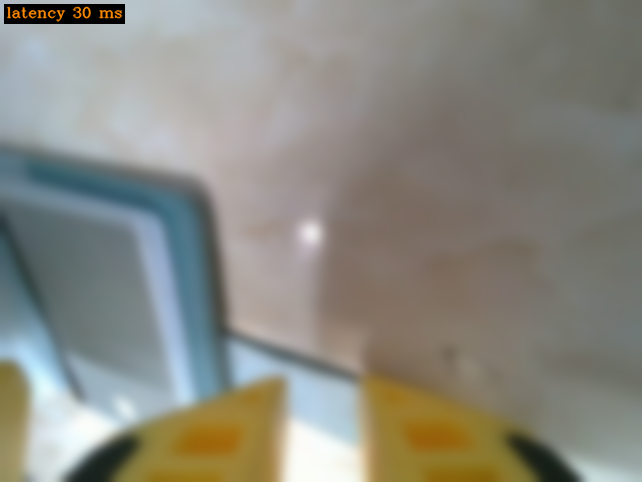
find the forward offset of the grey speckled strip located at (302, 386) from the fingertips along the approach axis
0.9 centimetres.
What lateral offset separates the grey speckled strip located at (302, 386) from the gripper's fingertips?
Roughly 0.6 centimetres left.
